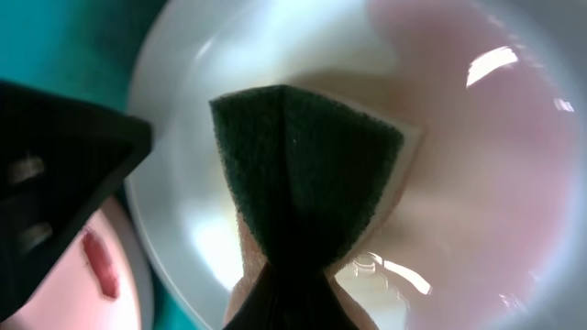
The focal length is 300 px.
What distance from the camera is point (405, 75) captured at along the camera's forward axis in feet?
0.35

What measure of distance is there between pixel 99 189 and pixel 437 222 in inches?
5.03

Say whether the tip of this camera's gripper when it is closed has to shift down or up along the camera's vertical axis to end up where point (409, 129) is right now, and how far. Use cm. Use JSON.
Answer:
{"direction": "up", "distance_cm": 4.8}

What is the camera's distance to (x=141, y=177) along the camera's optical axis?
0.14 metres

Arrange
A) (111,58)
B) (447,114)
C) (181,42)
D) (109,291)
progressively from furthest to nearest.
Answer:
1. (109,291)
2. (111,58)
3. (181,42)
4. (447,114)

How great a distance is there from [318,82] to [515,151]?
73 millimetres

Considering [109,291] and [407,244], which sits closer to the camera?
[407,244]

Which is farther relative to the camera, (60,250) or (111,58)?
(111,58)

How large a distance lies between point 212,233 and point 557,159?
0.14 meters

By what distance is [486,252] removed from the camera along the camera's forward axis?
111 millimetres

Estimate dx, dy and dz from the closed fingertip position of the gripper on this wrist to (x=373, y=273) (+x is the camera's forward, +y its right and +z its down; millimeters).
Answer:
(32, 36, 12)

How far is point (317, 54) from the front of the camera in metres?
0.12

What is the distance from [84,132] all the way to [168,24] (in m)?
0.06

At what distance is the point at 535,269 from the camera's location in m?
0.11

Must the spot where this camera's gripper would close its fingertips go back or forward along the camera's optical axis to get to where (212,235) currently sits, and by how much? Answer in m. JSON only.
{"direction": "forward", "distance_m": 0.052}

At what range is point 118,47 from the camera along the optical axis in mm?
149

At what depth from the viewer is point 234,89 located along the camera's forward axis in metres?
0.13

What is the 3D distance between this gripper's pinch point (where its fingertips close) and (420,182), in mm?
60

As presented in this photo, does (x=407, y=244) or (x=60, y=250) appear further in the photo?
(x=407, y=244)

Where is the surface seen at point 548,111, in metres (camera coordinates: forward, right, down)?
(0.094, 0.082, -0.017)

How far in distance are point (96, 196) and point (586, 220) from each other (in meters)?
0.17

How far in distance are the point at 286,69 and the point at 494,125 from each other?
78 millimetres

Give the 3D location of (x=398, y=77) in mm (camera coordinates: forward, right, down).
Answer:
(107, 39, -31)

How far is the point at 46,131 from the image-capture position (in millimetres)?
84

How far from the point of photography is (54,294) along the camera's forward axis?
0.22 meters

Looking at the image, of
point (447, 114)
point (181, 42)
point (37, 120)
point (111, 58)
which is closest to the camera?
point (37, 120)

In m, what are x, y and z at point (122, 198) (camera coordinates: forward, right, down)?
(0.174, -0.099, 0.020)
